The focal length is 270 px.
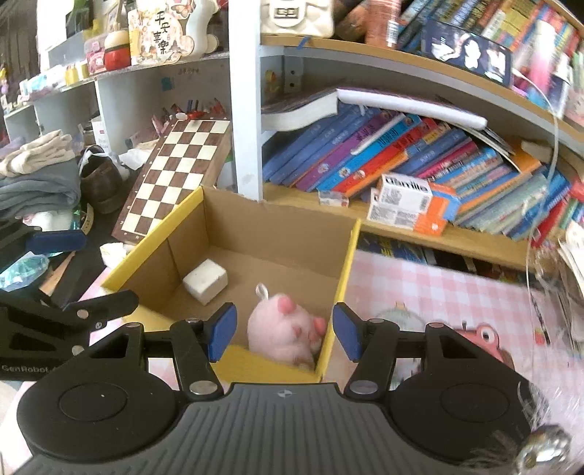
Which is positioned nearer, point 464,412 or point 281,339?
point 464,412

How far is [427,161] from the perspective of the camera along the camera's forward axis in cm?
42.3

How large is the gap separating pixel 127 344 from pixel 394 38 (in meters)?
0.430

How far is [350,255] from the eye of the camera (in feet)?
0.955

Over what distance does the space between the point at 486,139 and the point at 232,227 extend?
1.560 ft

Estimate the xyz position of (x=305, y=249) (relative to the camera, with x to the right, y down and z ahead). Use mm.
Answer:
(33, 8, 401)

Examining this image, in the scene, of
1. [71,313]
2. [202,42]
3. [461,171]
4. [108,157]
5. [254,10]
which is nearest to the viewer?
[71,313]

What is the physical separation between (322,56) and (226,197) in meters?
0.305

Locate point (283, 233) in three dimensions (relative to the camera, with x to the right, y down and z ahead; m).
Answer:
(0.000, -0.015, 0.397)

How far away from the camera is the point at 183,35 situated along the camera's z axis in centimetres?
29.8

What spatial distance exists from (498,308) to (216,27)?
700mm

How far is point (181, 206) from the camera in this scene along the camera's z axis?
0.359m

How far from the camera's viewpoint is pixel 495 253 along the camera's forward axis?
1.378ft

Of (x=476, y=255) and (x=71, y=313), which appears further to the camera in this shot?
(x=476, y=255)

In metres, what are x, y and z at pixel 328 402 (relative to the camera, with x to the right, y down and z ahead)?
(0.010, 0.034, 0.050)

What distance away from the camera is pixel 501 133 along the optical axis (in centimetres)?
43.6

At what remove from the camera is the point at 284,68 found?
546mm

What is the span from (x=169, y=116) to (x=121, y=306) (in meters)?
0.637

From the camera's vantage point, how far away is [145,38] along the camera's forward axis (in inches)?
12.52

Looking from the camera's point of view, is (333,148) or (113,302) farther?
(333,148)

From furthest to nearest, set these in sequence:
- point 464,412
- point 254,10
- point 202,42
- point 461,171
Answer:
1. point 461,171
2. point 202,42
3. point 254,10
4. point 464,412

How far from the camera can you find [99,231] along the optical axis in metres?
0.429

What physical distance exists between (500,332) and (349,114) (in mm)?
458
